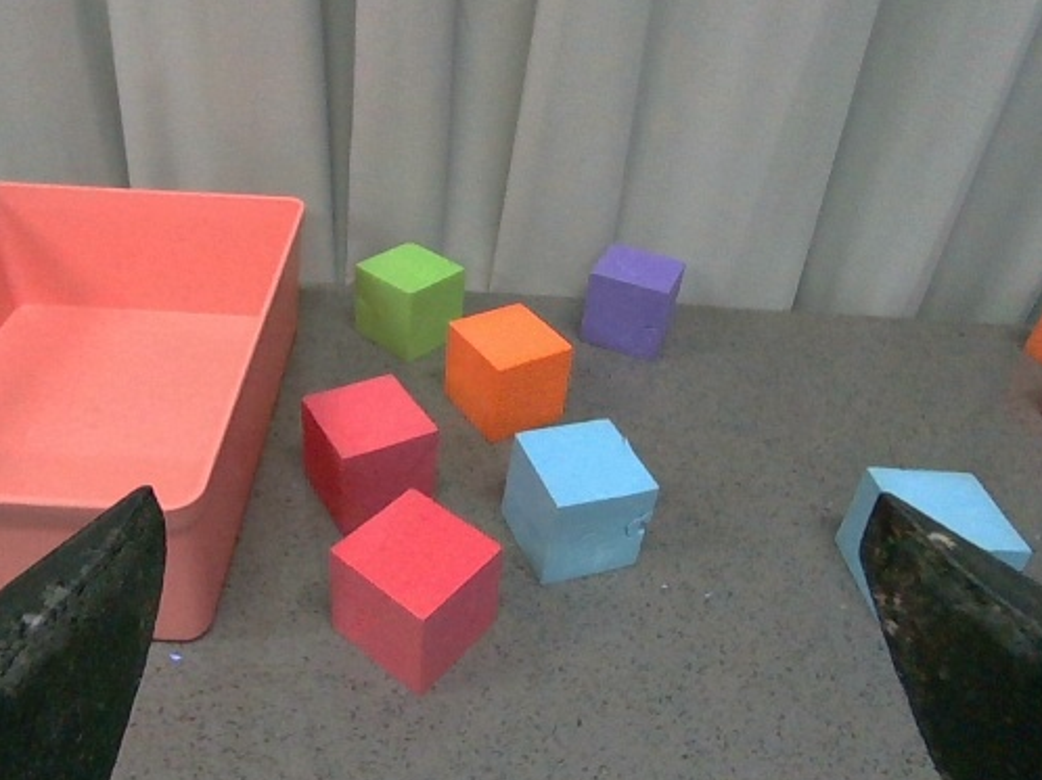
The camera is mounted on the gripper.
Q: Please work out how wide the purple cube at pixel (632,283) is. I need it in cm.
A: 6.5
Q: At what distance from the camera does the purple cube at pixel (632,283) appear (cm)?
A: 62.9
